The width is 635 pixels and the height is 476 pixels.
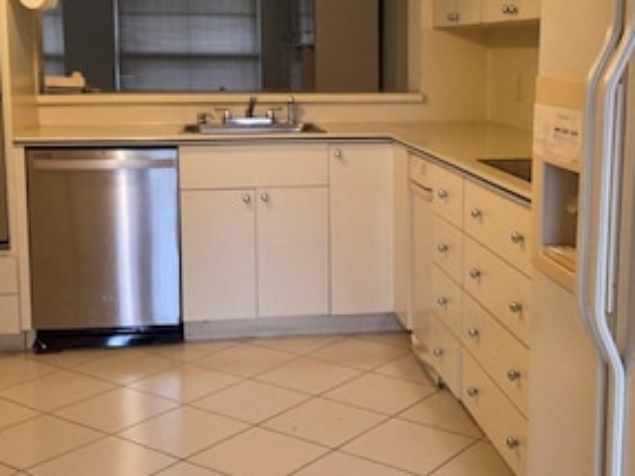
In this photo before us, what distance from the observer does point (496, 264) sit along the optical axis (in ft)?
8.16

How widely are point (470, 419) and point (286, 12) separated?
513cm

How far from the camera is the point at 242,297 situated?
384cm

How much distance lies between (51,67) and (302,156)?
4333 mm

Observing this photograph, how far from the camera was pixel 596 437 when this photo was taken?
1426mm

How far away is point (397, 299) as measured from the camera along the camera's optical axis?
3.87 metres

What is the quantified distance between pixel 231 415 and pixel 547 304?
1656mm

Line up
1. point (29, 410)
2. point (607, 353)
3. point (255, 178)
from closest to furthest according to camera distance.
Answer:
1. point (607, 353)
2. point (29, 410)
3. point (255, 178)

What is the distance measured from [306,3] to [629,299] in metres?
5.33

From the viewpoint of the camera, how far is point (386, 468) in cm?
266

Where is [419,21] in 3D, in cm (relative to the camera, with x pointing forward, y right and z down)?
(436, 52, -110)

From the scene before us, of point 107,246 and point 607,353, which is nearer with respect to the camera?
point 607,353

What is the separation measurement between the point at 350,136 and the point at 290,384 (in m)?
1.10

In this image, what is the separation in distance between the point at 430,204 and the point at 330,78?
2.80 metres

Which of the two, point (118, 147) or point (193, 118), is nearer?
point (118, 147)

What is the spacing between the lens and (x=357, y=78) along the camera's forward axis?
5915 millimetres

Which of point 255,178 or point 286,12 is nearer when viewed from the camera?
point 255,178

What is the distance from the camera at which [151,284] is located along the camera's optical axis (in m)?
3.76

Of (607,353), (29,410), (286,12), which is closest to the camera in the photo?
(607,353)

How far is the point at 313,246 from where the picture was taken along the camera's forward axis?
3.82m

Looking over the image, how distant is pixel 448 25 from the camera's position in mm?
4083

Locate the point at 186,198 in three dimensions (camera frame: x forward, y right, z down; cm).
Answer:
(370, -54, -17)

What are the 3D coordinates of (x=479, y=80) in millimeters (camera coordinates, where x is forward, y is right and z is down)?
(4364, 820, -798)
